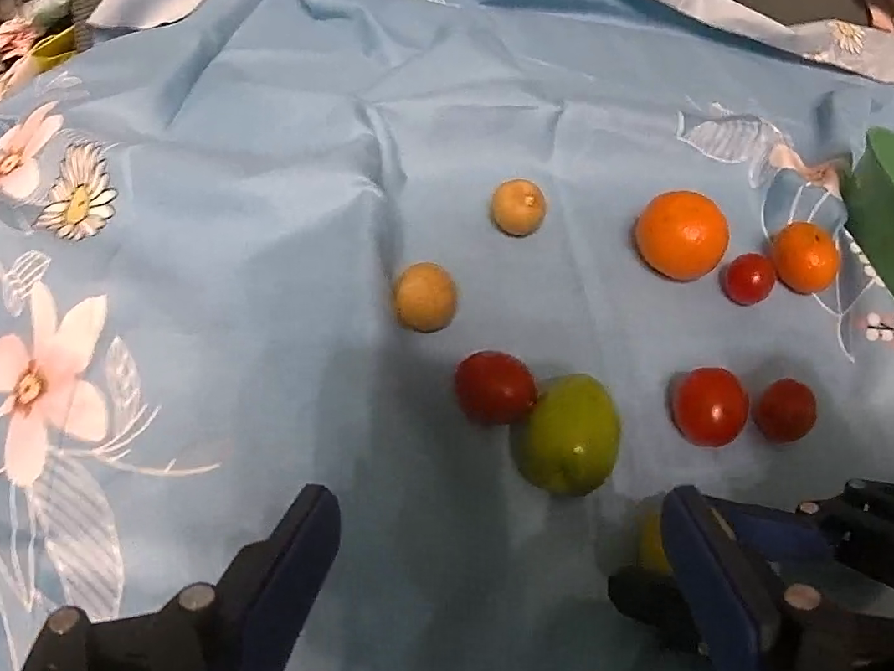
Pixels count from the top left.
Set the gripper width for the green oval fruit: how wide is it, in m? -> 0.032
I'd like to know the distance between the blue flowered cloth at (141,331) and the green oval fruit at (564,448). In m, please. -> 0.172
